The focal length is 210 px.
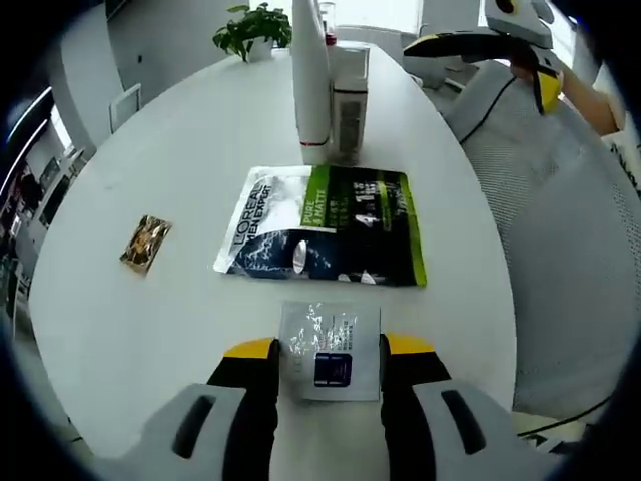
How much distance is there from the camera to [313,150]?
0.180 m

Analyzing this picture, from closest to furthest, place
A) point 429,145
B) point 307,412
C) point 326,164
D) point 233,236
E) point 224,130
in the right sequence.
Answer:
point 307,412, point 233,236, point 326,164, point 429,145, point 224,130

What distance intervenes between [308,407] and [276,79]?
599mm

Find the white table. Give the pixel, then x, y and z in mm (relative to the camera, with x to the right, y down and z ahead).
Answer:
[201,130], at (-208, -183, 276)

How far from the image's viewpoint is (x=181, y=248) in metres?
0.158

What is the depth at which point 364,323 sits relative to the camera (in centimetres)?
11.9

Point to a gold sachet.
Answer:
(147, 243)

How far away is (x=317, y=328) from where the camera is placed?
118 millimetres

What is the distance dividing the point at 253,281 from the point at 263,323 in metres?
0.031

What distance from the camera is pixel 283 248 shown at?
15.3cm

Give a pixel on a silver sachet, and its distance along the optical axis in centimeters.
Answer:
(331, 351), 11.1 centimeters

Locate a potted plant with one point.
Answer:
(255,25)

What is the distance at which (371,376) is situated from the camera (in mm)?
102

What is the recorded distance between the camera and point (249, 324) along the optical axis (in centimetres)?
12.7

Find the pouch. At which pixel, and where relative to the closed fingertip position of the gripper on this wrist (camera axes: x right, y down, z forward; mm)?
(322,225), offset (0, -61, 38)

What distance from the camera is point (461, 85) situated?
1.081m

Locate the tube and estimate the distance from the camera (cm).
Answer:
(310, 69), 11.4 cm

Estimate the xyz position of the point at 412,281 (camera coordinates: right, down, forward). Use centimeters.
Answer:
(6.1, 2.9, 13.9)

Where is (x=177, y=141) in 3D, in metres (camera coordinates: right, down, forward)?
(-0.253, -0.168, 0.268)

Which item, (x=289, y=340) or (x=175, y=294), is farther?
(x=175, y=294)

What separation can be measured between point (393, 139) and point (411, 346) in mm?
234

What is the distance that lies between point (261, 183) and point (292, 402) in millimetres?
183

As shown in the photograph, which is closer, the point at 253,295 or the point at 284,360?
the point at 284,360
